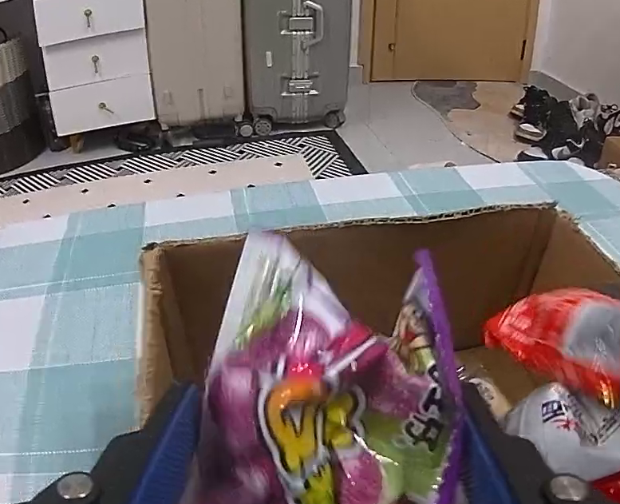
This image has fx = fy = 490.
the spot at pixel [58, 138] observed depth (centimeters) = 200
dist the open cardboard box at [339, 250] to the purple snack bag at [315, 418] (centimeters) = 19
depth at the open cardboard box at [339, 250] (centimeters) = 28
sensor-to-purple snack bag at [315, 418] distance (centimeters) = 10
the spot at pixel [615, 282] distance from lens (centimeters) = 25
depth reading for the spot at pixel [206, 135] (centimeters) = 203
